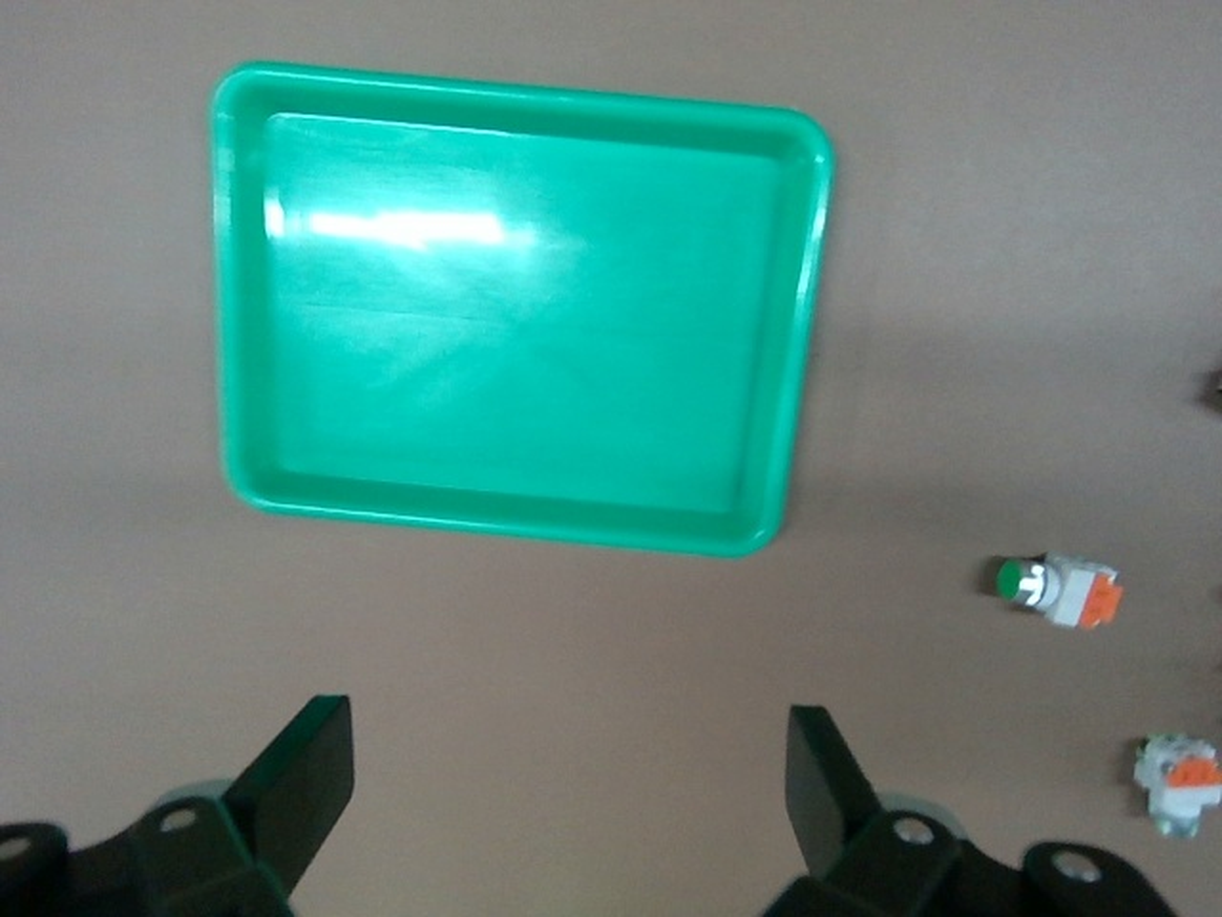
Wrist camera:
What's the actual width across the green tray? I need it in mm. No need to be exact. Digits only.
336
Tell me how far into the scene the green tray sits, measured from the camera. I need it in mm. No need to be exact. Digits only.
441
